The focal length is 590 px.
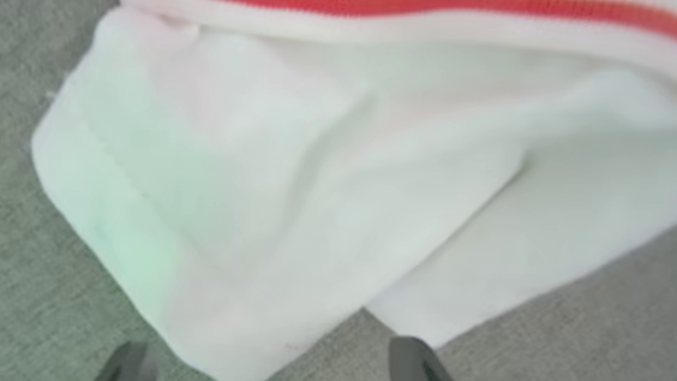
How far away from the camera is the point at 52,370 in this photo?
11.2 cm

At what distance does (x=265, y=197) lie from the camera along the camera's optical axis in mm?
106

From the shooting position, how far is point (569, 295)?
13.6 cm

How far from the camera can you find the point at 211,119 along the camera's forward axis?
105 millimetres

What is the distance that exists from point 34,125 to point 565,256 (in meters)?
0.099

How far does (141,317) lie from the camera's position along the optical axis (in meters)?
0.115

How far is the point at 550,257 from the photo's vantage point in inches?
4.19

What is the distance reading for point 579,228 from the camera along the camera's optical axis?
10.5cm

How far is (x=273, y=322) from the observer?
0.111m

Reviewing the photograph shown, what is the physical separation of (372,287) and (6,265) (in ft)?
0.233

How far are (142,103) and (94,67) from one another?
0.033 ft

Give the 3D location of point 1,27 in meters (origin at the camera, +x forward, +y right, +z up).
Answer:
(0.105, -0.061, 0.030)

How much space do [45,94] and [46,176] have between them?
15 millimetres

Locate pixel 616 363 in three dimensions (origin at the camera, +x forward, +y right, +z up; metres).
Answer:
(0.141, 0.066, -0.041)

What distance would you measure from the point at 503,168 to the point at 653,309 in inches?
2.59

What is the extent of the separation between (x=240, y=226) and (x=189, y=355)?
29 mm

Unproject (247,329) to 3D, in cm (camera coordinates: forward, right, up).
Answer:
(11.1, -1.7, -2.7)

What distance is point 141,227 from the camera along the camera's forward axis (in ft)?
0.353
